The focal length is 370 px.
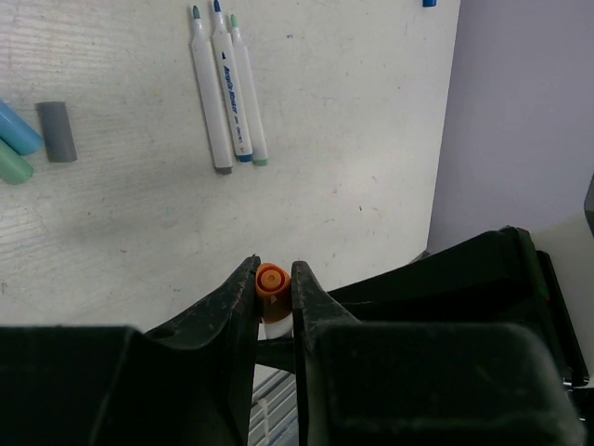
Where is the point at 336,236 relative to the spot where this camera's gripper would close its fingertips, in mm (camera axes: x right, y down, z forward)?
(62, -5, 296)

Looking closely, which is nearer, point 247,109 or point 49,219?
point 49,219

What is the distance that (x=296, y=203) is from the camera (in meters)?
0.368

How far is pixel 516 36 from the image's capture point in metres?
0.572

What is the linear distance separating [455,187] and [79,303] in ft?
2.201

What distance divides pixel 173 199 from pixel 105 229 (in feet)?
0.165

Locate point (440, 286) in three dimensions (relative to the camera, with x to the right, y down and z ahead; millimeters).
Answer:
(61, 24, 147)

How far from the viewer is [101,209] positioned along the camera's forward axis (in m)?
0.221

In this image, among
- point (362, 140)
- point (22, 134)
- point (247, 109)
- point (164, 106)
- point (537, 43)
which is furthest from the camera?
point (537, 43)

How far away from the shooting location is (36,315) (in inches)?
8.14

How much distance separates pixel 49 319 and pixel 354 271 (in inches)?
14.67

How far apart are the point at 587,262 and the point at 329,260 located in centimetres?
32.2

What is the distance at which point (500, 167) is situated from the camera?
645mm

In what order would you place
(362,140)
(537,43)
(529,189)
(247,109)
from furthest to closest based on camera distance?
(529,189), (537,43), (362,140), (247,109)

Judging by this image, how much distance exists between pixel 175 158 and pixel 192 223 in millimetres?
51

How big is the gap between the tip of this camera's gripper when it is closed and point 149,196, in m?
0.134

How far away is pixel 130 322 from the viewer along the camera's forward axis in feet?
0.836

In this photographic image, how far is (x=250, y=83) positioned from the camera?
27.1 cm

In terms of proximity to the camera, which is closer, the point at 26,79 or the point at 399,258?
the point at 26,79

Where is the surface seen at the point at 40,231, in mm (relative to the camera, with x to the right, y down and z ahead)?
(-137, 3, 198)

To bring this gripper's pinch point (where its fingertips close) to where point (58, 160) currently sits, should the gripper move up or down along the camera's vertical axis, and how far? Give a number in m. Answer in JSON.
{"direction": "up", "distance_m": 0.052}

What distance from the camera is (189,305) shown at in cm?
29.2

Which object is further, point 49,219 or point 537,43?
point 537,43

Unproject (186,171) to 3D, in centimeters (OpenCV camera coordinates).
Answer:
(-7.4, -3.9, 26.0)

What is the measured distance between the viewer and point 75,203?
0.208m

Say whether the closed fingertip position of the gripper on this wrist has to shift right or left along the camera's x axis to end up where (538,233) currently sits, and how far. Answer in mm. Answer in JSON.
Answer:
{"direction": "right", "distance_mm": 105}

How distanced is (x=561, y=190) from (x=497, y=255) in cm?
59.9
